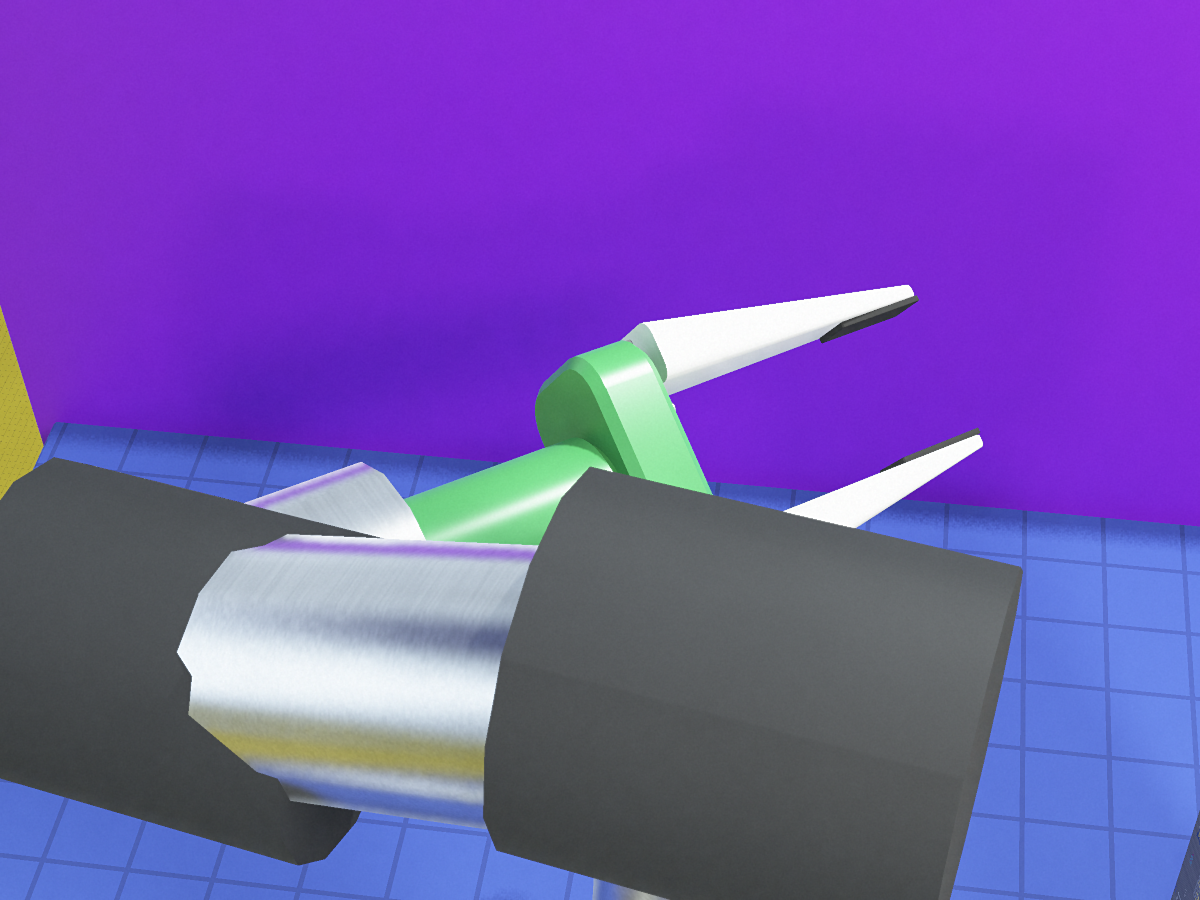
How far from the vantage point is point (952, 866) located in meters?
0.492

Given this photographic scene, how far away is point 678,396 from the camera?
1.068 m

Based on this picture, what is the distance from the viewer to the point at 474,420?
3.620ft

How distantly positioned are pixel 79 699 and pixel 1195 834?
0.455m

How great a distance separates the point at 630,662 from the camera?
468mm

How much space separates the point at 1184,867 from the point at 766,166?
0.357 metres

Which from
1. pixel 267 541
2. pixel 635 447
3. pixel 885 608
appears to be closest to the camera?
pixel 885 608

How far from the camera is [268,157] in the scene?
3.260 feet

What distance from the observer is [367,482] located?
63.0 cm

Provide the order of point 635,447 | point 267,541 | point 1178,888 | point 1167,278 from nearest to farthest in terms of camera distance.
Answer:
1. point 267,541
2. point 635,447
3. point 1178,888
4. point 1167,278

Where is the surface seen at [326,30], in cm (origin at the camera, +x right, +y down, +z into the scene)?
(-12.3, -18.8, 93.5)

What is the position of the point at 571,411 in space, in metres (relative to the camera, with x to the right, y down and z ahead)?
(-0.009, -0.013, 0.684)

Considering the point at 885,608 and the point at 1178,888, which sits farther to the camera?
the point at 1178,888

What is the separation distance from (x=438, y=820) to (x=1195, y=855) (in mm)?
394

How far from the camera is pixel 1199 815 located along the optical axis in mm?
811

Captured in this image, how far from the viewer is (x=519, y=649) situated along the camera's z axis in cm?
47.3

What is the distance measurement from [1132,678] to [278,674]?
1.902 ft

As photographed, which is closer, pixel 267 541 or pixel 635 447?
pixel 267 541

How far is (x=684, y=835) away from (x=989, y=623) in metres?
0.083

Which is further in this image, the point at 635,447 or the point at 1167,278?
the point at 1167,278

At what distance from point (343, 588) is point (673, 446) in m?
0.152

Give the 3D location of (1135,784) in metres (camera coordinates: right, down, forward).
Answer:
(0.250, 0.156, 0.971)

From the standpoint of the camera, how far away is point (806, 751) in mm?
456
